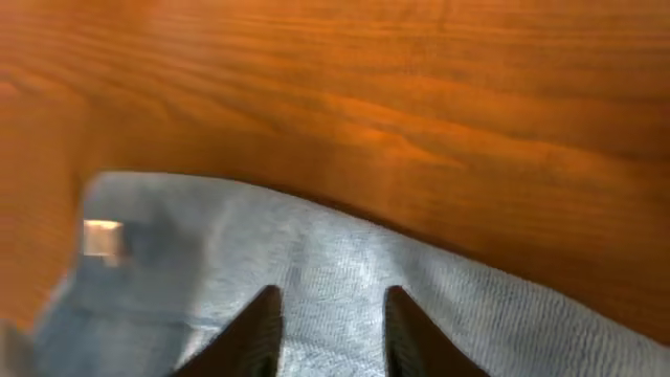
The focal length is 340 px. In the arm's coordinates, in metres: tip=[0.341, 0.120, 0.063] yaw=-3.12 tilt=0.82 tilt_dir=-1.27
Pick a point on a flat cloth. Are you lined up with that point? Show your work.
Flat cloth: pixel (345, 272)
Where the gripper would land, going straight down: (375, 312)
Gap right in the image ≈ -0.014 m
Gap up in the image ≈ 0.018 m
Image right, in the arm's axes = (cos(yaw), sin(yaw)) = (cos(-3.12), sin(-3.12)) = (-1.000, -0.022)
Image up, in the arm's axes = (-sin(yaw), cos(yaw)) = (0.022, -1.000)
Move = gap right × image right + gap up × image up = -0.014 × (-1.000, -0.022) + 0.018 × (0.022, -1.000) = (0.014, -0.018) m
Target = tip + move = (0.341, 0.120) + (0.014, -0.018) = (0.355, 0.102) m
Length of the move = √(0.014² + (-0.018)²) = 0.023 m
Lined up (within 0.02 m)? 0.023 ≥ 0.02, so no
